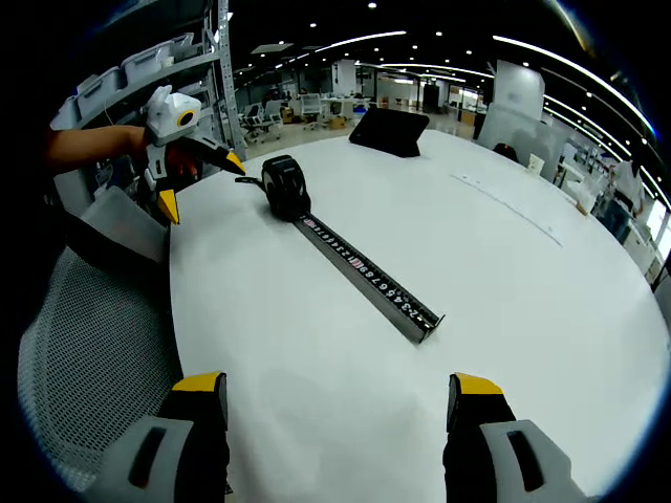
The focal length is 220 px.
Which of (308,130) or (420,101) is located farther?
(420,101)

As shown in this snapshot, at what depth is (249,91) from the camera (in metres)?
3.754

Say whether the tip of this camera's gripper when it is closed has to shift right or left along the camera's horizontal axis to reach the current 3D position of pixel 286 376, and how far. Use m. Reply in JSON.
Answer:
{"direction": "left", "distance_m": 0.044}

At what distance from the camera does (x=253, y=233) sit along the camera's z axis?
0.290m

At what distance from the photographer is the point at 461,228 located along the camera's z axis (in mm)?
285

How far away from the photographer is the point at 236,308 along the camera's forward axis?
0.203 meters

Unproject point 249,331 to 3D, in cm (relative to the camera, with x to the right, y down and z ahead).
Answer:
(-8.1, 5.8, 18.4)

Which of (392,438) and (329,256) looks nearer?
(392,438)

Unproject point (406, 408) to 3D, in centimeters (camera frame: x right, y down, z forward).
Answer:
(5.0, 10.4, 13.5)

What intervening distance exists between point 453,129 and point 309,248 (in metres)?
4.973

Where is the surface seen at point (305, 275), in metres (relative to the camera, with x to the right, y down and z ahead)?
(-0.034, 0.008, 0.231)

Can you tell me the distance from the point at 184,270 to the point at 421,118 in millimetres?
632

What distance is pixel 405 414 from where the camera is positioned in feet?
0.432

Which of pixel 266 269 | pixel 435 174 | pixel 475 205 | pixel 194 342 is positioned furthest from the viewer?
pixel 435 174

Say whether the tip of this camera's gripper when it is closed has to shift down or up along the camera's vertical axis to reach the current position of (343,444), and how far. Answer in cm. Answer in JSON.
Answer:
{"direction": "down", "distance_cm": 6.1}

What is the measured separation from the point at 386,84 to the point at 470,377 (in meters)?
5.799

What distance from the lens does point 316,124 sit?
12.373 ft

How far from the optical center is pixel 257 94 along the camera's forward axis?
387.5 centimetres

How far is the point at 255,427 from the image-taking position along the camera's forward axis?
125mm

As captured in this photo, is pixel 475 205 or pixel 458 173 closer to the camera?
pixel 475 205

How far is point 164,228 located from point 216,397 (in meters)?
0.399

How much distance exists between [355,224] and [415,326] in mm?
164

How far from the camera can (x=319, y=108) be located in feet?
11.833

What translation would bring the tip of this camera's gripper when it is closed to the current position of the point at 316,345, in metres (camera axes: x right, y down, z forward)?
(-0.022, 0.003, 0.050)

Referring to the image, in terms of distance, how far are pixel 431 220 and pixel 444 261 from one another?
0.085 metres

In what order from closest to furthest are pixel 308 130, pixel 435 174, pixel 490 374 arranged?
pixel 490 374
pixel 435 174
pixel 308 130

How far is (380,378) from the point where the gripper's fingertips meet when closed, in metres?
0.046
